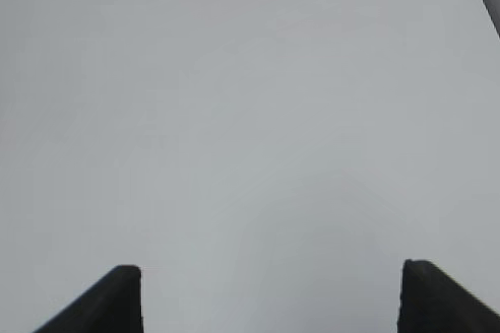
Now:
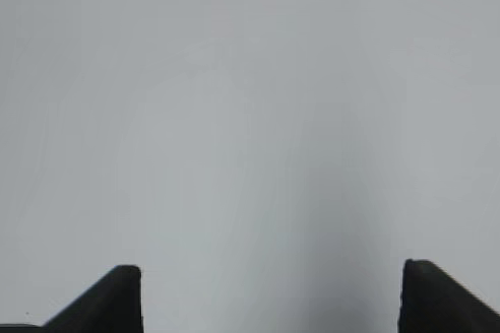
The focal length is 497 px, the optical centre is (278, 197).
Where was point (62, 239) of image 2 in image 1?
[50, 289]
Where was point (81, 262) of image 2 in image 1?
hidden
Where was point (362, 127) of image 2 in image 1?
[364, 180]
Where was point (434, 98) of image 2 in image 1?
[434, 155]
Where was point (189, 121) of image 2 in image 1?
[191, 176]
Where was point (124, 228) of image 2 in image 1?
hidden
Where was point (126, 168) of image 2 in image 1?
[125, 219]
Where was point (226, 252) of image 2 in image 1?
[225, 301]
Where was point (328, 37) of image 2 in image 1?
[327, 104]
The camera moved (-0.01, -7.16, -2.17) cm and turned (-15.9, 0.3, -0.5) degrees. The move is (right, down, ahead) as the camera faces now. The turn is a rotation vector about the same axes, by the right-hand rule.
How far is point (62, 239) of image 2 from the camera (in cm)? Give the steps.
Same point in image 1: (50, 289)
Lens distortion: small
Without the rotation = (50, 289) rotated by (15.9, -0.3, 0.5) degrees = (49, 148)
Shift in y = 148 - 239 = -91 px
Pixels from centre = 148 - 197 = -49 px
Depth = (focal length * move down - pixels from centre * move ahead) / shift = (497 * (-7.16) - (-49) * (-2.17)) / (-91) = (-3558.52 - 106.33) / (-91) = -3664.85 / (-91) = 40.3 cm
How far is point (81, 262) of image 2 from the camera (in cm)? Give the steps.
Same point in image 1: hidden, so can't triangulate
Depth by eye: about 39.6 cm
